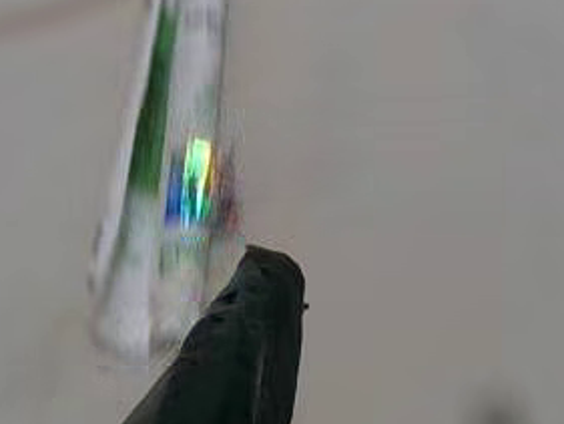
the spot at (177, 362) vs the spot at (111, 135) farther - The spot at (111, 135).
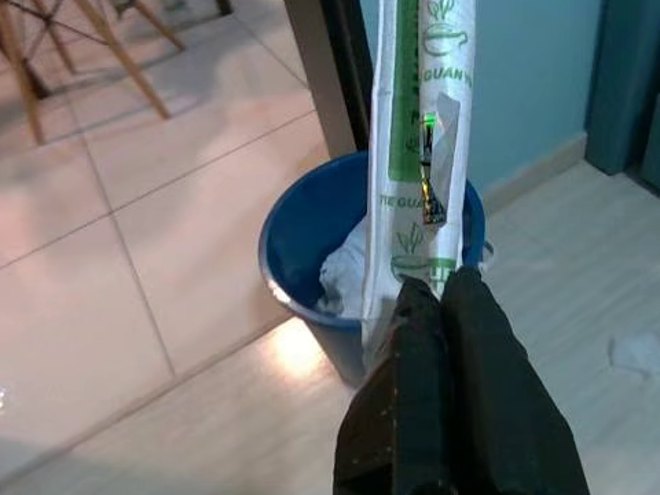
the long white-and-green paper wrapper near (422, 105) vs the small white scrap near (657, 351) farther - The small white scrap.
